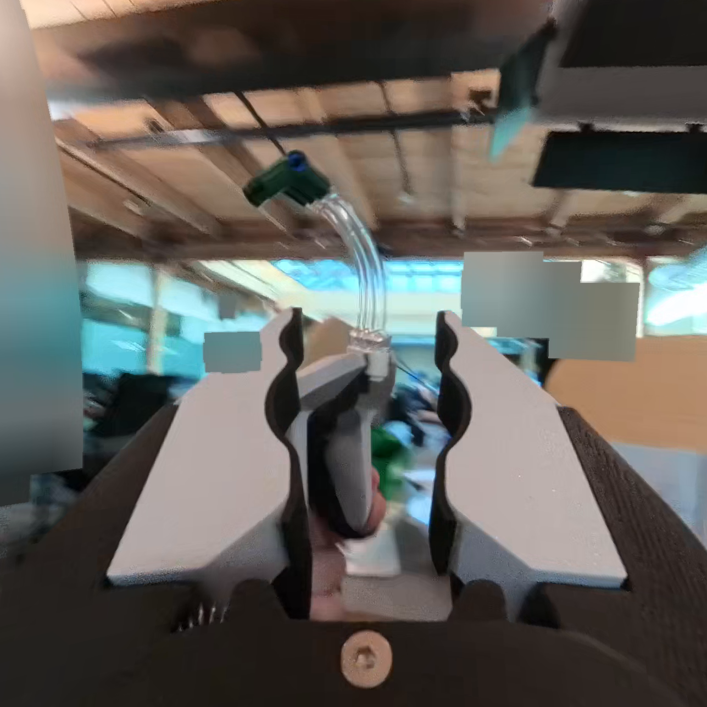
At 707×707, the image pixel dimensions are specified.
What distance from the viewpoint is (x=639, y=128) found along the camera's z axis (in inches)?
20.89

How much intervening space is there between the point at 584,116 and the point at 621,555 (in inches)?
23.72

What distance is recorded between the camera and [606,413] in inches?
13.62

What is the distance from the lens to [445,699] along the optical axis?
1.83 inches

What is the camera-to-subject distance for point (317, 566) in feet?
0.668

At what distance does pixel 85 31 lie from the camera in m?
2.392

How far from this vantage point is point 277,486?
0.076 meters

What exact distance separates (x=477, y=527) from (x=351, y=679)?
1.12 inches

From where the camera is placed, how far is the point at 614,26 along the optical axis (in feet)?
1.282

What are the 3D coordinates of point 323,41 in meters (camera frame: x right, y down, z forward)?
(-0.130, -1.429, 2.046)

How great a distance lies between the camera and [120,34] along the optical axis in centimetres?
236.0

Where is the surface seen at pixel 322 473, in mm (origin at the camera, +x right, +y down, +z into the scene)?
(-14, 56, 207)

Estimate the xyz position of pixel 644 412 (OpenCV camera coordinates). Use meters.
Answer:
(0.221, 0.046, 0.325)

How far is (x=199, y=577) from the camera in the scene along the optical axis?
2.51 inches
